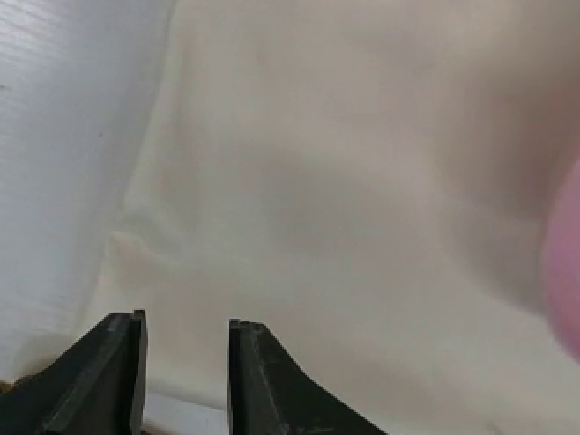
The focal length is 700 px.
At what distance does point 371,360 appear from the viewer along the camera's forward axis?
38.2 centimetres

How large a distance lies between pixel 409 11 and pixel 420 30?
0.011 m

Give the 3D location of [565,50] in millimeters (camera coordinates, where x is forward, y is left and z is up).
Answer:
(361, -134, 82)

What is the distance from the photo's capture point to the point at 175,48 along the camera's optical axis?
31.1 cm

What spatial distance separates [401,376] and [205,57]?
0.667 feet

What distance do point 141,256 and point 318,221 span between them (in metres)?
0.090

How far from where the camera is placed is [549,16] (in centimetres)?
35.4

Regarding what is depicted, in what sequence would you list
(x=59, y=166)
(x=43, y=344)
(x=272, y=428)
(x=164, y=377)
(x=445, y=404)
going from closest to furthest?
(x=272, y=428)
(x=59, y=166)
(x=43, y=344)
(x=164, y=377)
(x=445, y=404)

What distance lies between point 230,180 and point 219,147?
0.67 inches

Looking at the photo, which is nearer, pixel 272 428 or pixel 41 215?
pixel 272 428

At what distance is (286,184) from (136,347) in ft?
0.678

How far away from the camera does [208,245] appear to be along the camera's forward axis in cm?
33.9

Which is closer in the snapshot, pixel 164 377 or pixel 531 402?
pixel 164 377

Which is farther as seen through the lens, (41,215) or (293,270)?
(293,270)

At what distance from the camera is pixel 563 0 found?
1.161ft

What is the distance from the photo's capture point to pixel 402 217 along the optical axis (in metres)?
0.364

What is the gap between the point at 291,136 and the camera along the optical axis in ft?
1.105

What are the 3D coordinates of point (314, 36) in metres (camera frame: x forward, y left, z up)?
(0.327, -0.010, 0.083)

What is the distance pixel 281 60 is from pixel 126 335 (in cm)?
21.6

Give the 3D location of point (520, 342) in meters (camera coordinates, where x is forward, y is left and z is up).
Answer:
(0.405, -0.130, -0.071)

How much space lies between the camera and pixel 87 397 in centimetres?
9.9

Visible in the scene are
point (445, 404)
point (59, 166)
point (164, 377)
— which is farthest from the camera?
point (445, 404)

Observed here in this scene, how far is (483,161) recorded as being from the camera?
0.367 meters
